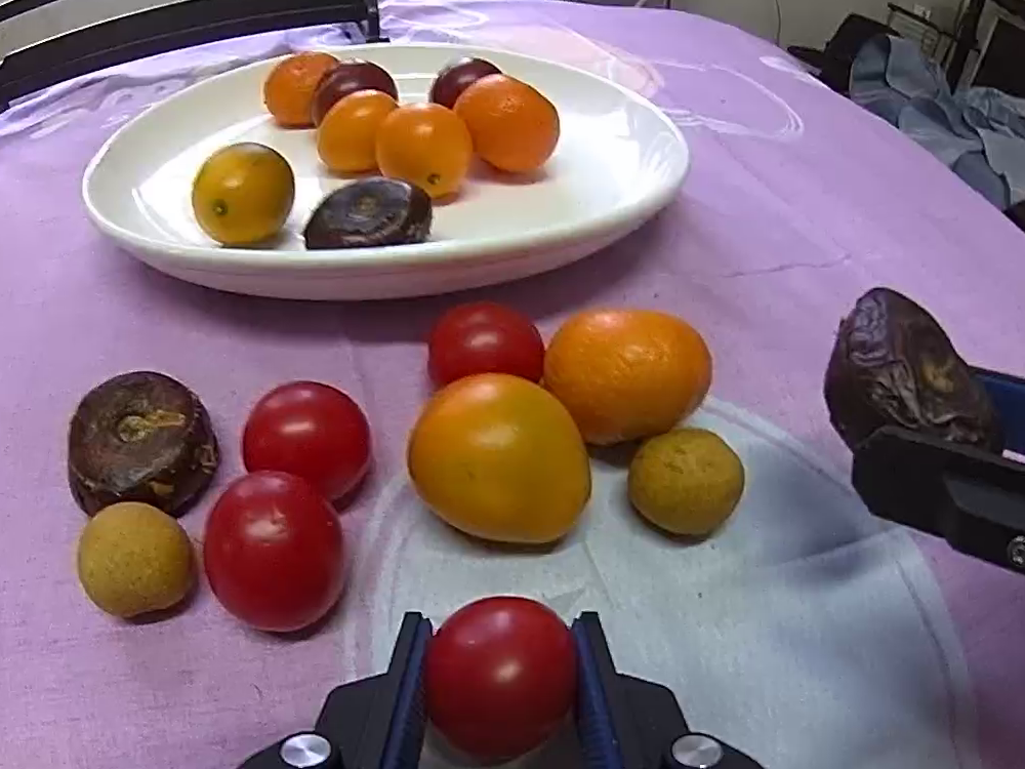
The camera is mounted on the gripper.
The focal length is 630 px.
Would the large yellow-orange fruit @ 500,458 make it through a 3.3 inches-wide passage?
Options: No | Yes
Yes
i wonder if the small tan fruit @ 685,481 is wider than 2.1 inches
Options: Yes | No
No
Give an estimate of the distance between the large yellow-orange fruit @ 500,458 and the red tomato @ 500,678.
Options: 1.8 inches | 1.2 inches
1.8 inches
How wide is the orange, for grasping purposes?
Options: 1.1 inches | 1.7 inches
1.7 inches
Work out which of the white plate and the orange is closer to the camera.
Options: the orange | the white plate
the orange
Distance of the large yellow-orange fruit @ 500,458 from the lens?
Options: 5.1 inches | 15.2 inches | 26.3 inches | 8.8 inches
5.1 inches
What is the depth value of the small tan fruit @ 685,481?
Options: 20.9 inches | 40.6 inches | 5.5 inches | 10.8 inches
5.5 inches
